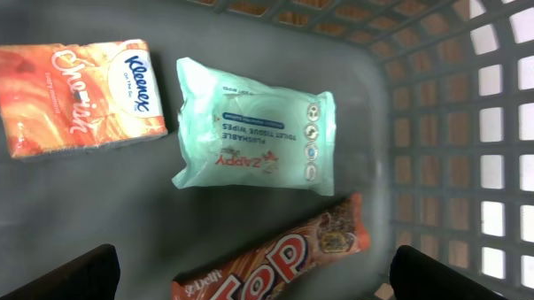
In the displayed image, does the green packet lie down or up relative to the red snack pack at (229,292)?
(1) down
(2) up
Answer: 2
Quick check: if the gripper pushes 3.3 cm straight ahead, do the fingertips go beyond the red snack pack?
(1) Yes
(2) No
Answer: 2
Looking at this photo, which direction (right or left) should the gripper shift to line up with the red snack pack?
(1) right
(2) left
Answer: 2
